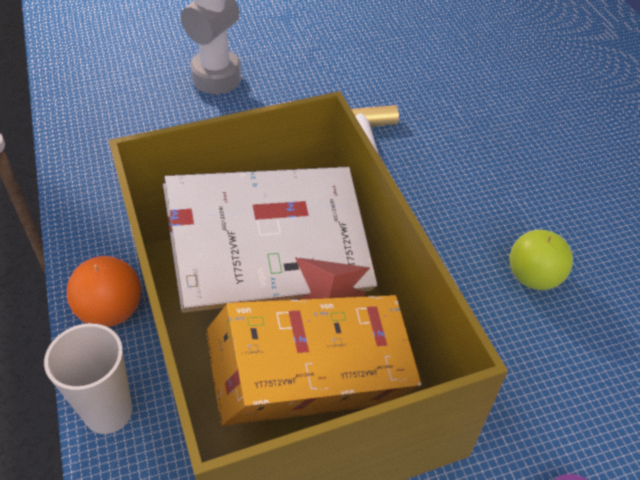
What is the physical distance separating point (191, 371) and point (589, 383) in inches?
16.81

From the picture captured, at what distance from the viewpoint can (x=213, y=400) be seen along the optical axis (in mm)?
739

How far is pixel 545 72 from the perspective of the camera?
3.669 ft

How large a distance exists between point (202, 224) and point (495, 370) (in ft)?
1.012

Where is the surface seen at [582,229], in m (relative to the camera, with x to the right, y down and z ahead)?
(0.334, -0.013, 0.908)

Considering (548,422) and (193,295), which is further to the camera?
(548,422)

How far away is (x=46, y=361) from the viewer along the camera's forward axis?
64.1cm

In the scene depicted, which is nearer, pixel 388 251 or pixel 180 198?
pixel 180 198

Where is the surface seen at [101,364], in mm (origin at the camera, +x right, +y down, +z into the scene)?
(-217, 124, 708)

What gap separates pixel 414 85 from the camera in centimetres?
108.9

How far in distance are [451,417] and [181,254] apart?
0.290 meters

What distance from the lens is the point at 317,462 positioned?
1.909 feet

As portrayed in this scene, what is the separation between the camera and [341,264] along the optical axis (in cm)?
72.4

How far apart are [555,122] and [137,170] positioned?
0.611m

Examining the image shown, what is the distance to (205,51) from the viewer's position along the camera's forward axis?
102.2 centimetres

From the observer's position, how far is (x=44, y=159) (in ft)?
3.170
